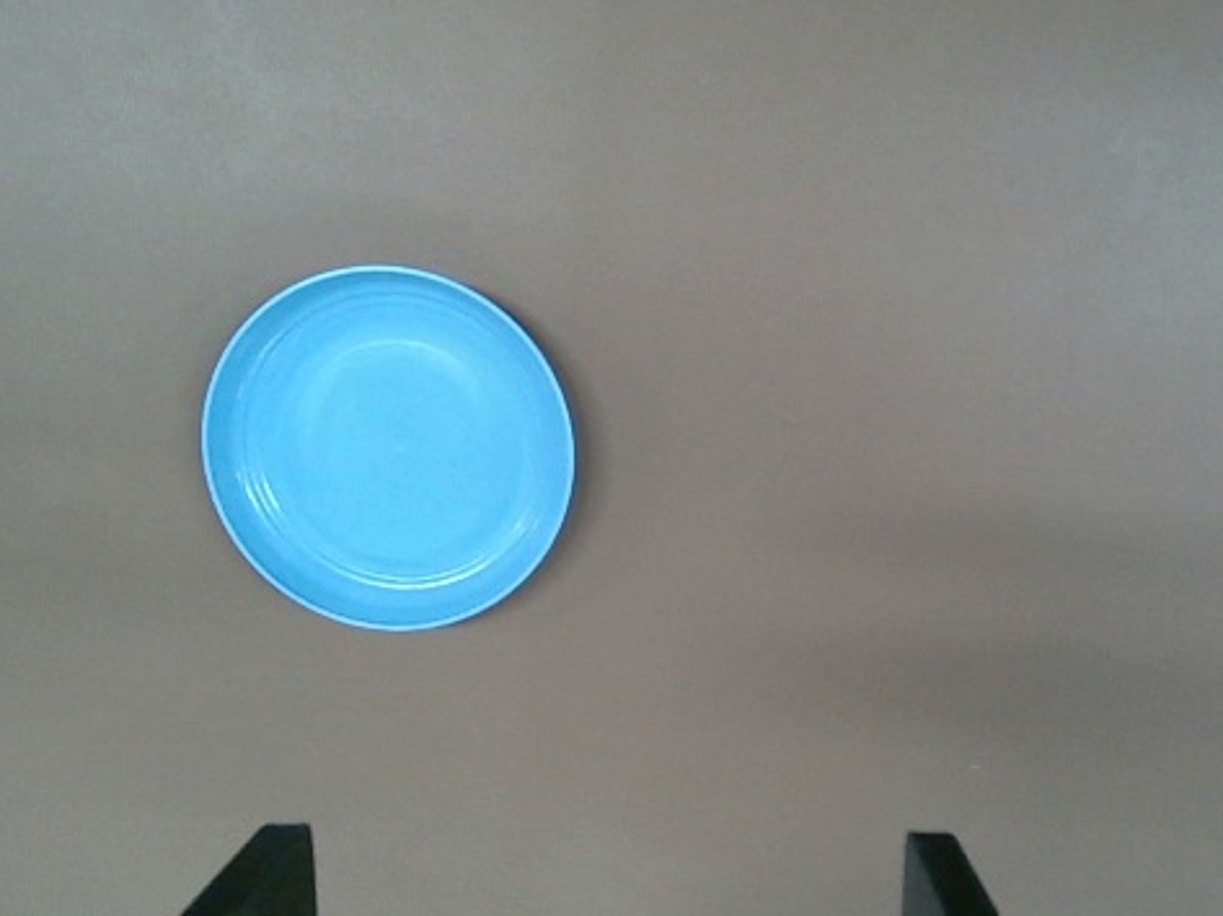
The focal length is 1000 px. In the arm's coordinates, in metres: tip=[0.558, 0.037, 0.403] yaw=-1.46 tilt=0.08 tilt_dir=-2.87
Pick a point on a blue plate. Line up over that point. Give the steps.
Blue plate: at (386, 436)
Spot straight below the gripper: (648, 452)
Gap right in the image ~ -0.145 m
Gap up in the image ~ 0.012 m
Image right, in the arm's axes = (cos(yaw), sin(yaw)) = (cos(-1.46), sin(-1.46)) = (0.111, -0.994)
Image up, in the arm's axes = (-sin(yaw), cos(yaw)) = (0.994, 0.111)
Move = gap right * image right + gap up * image up = -0.145 * (0.111, -0.994) + 0.012 * (0.994, 0.111) = (-0.004, 0.145) m
New position = tip + move = (0.558, 0.037) + (-0.004, 0.145) = (0.554, 0.182) m
Distance to move = sqrt((-0.004)**2 + 0.145**2) = 0.145 m
Lined up already (within 0.02 m)? 0.145 >= 0.02, so no
